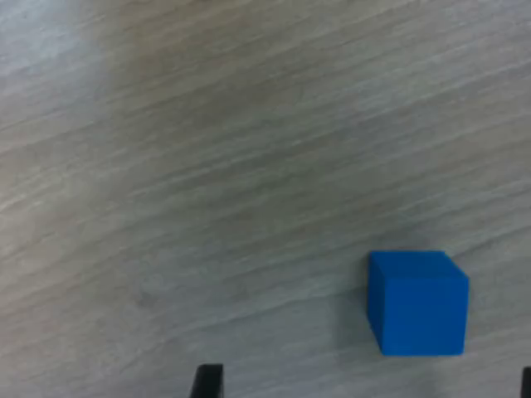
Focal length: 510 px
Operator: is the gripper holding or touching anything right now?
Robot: no, the gripper isn't holding or touching anything.
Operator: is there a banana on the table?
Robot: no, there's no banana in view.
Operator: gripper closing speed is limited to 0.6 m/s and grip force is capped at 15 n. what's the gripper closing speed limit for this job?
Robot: the gripper closing speed is limited to 0.6 m/s.
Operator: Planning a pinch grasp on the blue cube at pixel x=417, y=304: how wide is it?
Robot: Approx. 3.3 cm
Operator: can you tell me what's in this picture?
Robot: a blue cube sits on a greyish wood-grain surface, with the dark tips of the gripper just showing at the bottom edge and right side.
